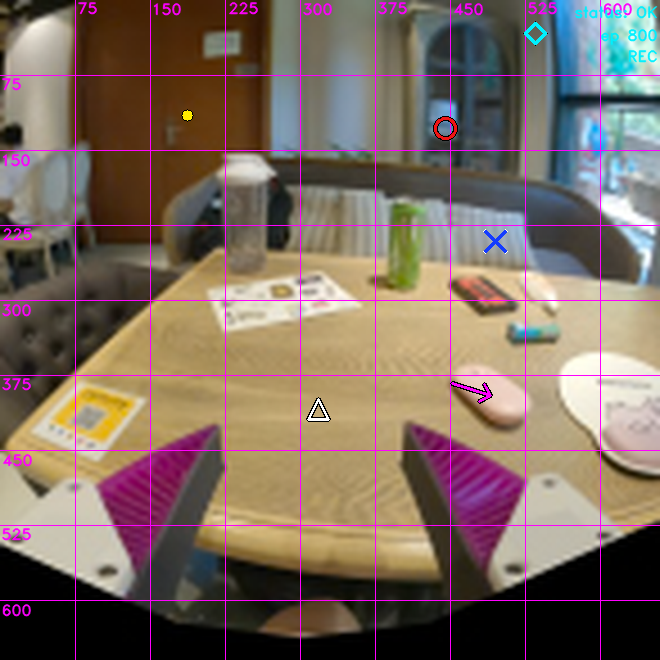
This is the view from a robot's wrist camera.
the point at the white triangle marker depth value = 0.4 m
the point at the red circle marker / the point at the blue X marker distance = 1.5 m
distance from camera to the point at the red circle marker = 2.4 m
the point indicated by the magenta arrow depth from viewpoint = 0.4 m
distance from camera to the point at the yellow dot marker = 2.8 m
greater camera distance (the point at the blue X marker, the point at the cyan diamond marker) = The point at the cyan diamond marker
